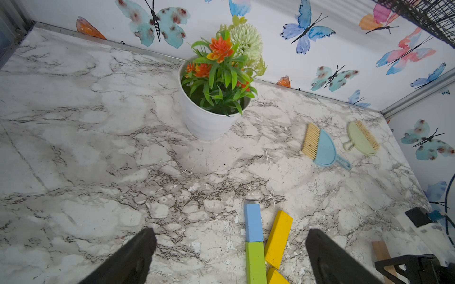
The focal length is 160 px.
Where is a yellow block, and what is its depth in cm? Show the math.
Pixel: (274, 250)
Edges: (269, 236), (286, 241)
Size in pixels = √((286 - 269)² + (241 - 236)²) = 18 px
True size ≈ 3.5 cm
Distance from the camera = focal length · true size / size in pixels = 160 · 3.5 / 18 = 31.1 cm
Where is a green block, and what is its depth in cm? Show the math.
Pixel: (256, 275)
Edges: (246, 263), (264, 262)
Size in pixels = √((264 - 246)² + (263 - 262)²) = 18 px
True size ≈ 3.2 cm
Distance from the camera = focal length · true size / size in pixels = 160 · 3.2 / 18 = 28.4 cm
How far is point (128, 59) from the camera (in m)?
0.376
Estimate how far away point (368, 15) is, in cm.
38.5
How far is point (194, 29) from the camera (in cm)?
38.9
